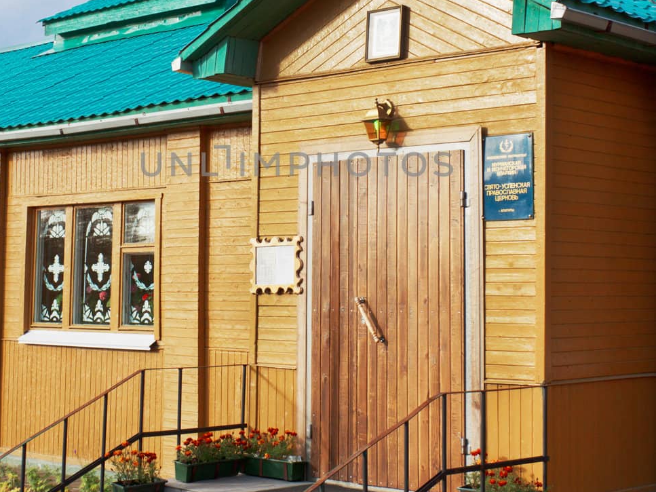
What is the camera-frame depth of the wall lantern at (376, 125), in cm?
868.8
